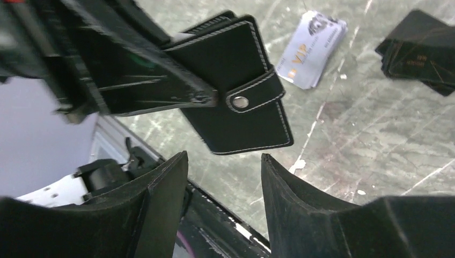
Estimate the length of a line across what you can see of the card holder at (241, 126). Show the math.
Actual span: about 10.5 cm
Edge pixels: (200, 23), (253, 150)
Apparent span = sqrt((253 - 200)^2 + (150 - 23)^2) = 138 px
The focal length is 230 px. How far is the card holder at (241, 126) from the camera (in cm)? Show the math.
Depth = focal length * actual span / apparent span = 230 * 10.5 / 138 = 17.5 cm
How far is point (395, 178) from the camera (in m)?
0.259
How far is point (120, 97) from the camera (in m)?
0.169
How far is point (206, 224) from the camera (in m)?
0.417
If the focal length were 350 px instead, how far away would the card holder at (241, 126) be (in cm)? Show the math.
Depth = focal length * actual span / apparent span = 350 * 10.5 / 138 = 26.6 cm
